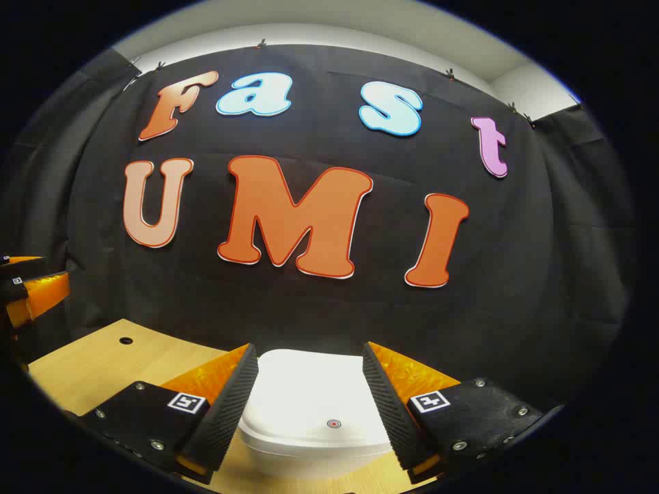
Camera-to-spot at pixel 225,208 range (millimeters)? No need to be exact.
522
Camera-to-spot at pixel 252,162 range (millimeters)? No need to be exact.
501
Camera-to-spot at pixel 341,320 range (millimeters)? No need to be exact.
602
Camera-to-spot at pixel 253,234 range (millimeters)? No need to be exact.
539
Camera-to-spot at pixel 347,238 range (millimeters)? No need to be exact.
551
